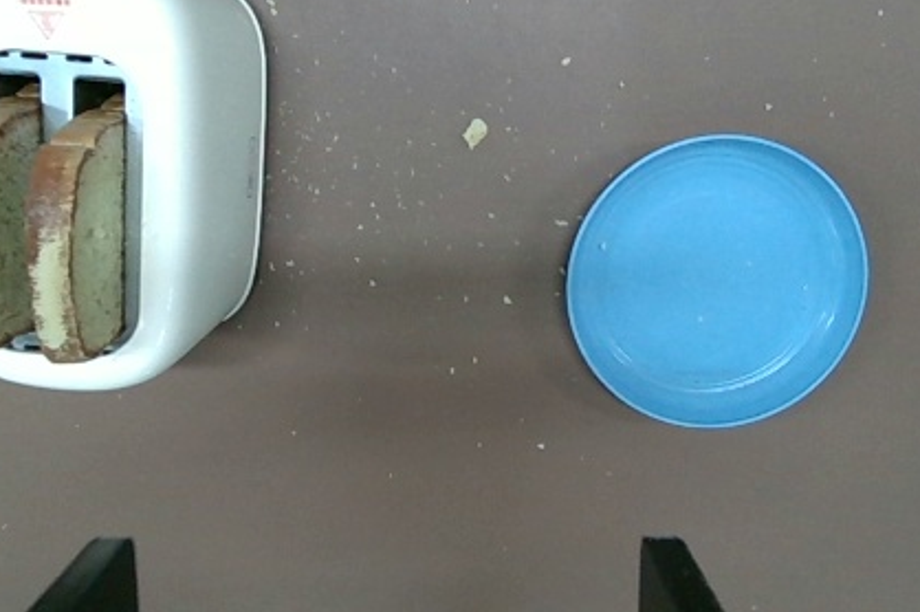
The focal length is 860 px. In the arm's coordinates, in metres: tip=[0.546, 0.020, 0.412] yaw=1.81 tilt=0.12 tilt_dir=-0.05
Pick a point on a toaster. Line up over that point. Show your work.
Toaster: at (199, 183)
Spot straight below the gripper: (450, 200)
Gap right in the picture ~ -0.122 m
Gap up in the picture ~ 0.035 m
Picture right, in the arm's axes = (cos(yaw), sin(yaw)) = (cos(1.81), sin(1.81)) = (-0.237, 0.972)
Picture up, in the arm's axes = (-sin(yaw), cos(yaw)) = (-0.972, -0.237)
Move = gap right * picture right + gap up * picture up = -0.122 * (-0.237, 0.972) + 0.035 * (-0.972, -0.237) = (-0.005, -0.127) m
Goal = tip + move = (0.546, 0.020) + (-0.005, -0.127) = (0.541, -0.107) m
Distance to move = sqrt((-0.005)**2 + (-0.127)**2) = 0.127 m
Lined up already (within 0.02 m)? 0.127 >= 0.02, so no
